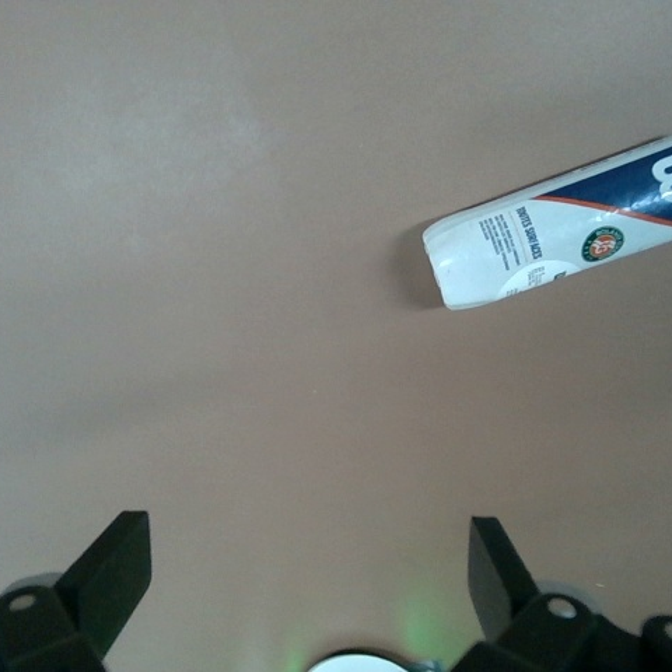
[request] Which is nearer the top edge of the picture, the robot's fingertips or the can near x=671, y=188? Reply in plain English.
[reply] The can near x=671, y=188 is nearer the top of the picture than the robot's fingertips.
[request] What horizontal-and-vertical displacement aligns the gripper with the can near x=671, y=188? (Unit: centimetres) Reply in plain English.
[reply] It needs 23.3cm to the right and 14.9cm up.
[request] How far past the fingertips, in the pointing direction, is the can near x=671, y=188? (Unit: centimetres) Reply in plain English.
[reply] 21.8cm ahead.
